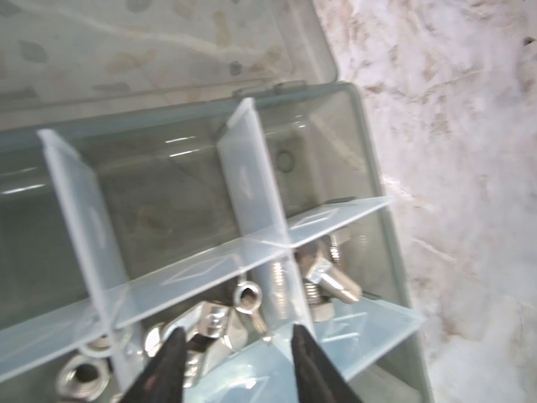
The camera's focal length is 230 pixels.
sideways move needed to align with the grey organizer box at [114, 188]?
[A] left 0.068 m [B] right 0.068 m
[A] left 0.068 m
Measured only along the gripper's pointing direction, how far away from the fingertips is the grey organizer box?
[A] 0.084 m [B] 0.032 m [C] 0.052 m [D] 0.135 m
[C] 0.052 m
Should the gripper go up or down in the onboard camera view so it's aimed squarely at the grey organizer box?
[A] down [B] up
[B] up
